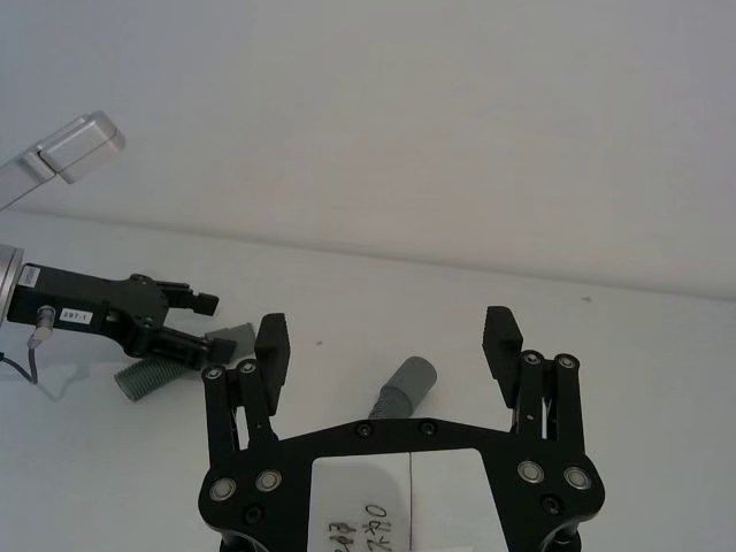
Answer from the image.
I need to know which of the spot at pixel column 648, row 370 and the spot at pixel column 179, row 534 is farther from the camera. The spot at pixel column 648, row 370 is the more distant one.
How far apart are the spot at pixel column 234, row 245 and the spot at pixel column 347, row 327 in real space, point to point? Roughly 0.187 m in a straight line.
If you measured from the camera, how much farther would the spot at pixel column 234, row 245 be than the spot at pixel column 560, row 326? The spot at pixel column 234, row 245 is farther by 0.092 m.
Check if the spot at pixel column 303, row 485 is closer to camera than the spot at pixel column 321, row 360. Yes.
